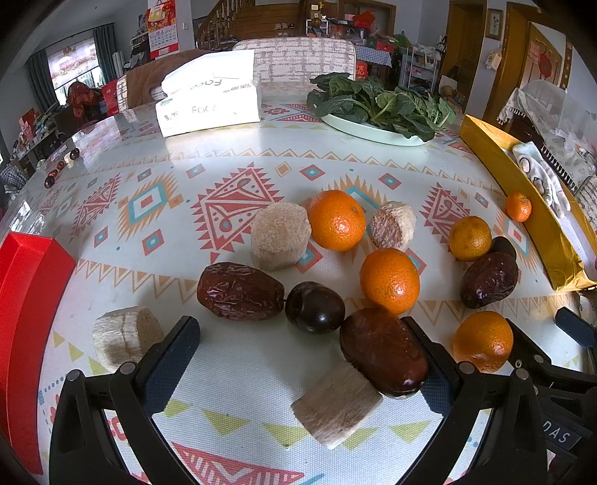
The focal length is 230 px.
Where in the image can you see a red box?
[26, 298]

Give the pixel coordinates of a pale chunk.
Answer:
[335,406]

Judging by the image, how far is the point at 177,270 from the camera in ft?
0.437

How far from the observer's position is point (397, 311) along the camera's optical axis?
0.100 metres

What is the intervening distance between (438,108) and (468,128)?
107 millimetres

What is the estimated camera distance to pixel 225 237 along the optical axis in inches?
5.86

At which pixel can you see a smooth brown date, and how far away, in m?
(382, 351), 0.078 m

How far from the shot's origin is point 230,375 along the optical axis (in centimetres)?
9.8

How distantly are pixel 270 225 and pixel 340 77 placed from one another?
0.931ft

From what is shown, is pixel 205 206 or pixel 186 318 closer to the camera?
pixel 186 318

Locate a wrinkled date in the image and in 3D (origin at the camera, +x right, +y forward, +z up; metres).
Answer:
(238, 291), at (-0.026, 0.100, -0.018)

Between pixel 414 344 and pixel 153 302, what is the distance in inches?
5.57

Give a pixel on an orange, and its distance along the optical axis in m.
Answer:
(389, 280), 0.098 m

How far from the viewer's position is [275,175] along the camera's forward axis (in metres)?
0.189

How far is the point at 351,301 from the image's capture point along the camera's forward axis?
0.401 feet

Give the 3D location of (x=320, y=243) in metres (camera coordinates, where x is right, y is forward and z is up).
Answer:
(0.013, 0.125, 0.005)

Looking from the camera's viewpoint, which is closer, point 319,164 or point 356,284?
point 356,284

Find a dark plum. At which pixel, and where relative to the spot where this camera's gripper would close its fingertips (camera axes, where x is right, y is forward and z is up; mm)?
[314, 306], offset (7, -36, 12)

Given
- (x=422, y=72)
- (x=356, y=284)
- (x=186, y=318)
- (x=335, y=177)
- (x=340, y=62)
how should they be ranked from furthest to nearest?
(x=422, y=72) → (x=340, y=62) → (x=335, y=177) → (x=356, y=284) → (x=186, y=318)

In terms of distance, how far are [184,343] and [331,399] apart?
68 mm

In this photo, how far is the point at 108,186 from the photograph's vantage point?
19.8 cm

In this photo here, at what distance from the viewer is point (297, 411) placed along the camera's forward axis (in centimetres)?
7.8

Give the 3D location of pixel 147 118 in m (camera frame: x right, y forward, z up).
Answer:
(-0.310, 0.340, 0.276)
